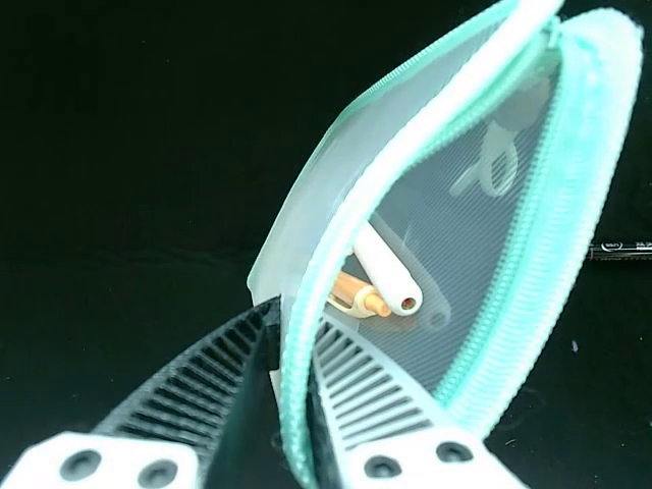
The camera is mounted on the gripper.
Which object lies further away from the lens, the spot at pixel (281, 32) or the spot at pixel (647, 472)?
the spot at pixel (281, 32)

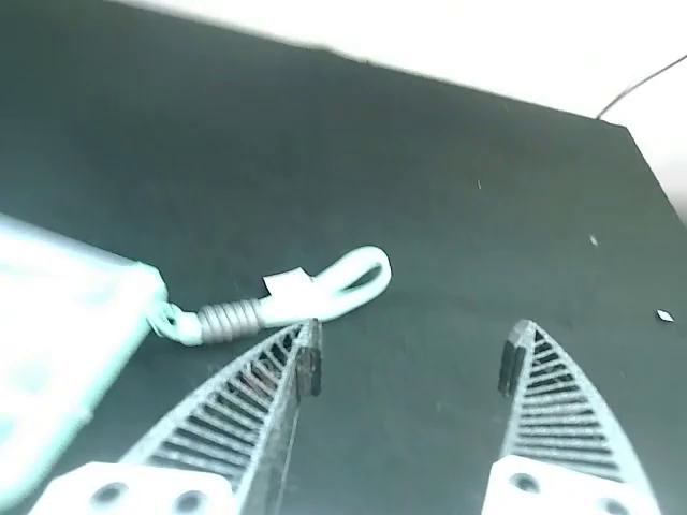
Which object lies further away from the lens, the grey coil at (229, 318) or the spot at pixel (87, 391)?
the grey coil at (229, 318)

